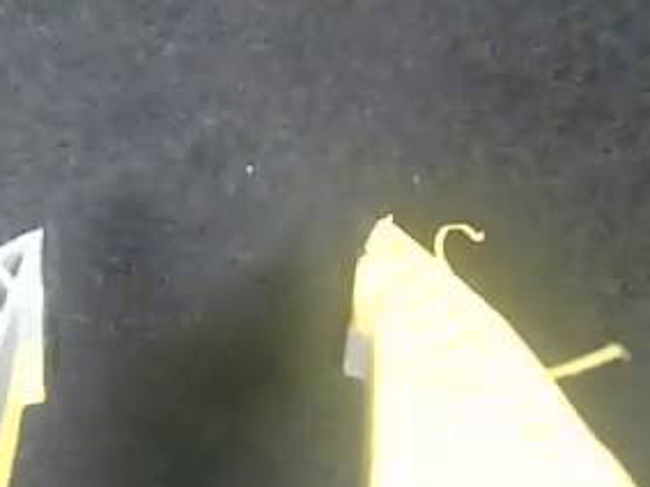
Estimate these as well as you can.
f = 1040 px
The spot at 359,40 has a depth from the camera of 13.4 centimetres.
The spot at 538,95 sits 14.1 centimetres from the camera.
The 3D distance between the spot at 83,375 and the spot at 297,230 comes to 3.6 centimetres.
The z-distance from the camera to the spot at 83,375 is 14.7 centimetres.
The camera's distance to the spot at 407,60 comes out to 13.6 centimetres.
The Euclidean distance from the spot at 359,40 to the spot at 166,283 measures 4.2 centimetres.
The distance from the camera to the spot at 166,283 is 14.3 centimetres.
